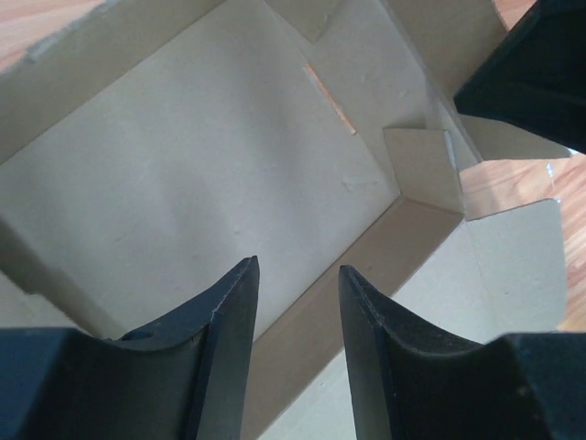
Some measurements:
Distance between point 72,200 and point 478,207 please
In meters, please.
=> 0.298 m
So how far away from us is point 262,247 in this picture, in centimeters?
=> 23.9 cm
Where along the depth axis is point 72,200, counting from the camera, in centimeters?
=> 20.0 cm
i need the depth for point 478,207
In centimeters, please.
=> 30.2 cm
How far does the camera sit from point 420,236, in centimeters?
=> 23.3 cm
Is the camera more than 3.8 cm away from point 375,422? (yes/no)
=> yes
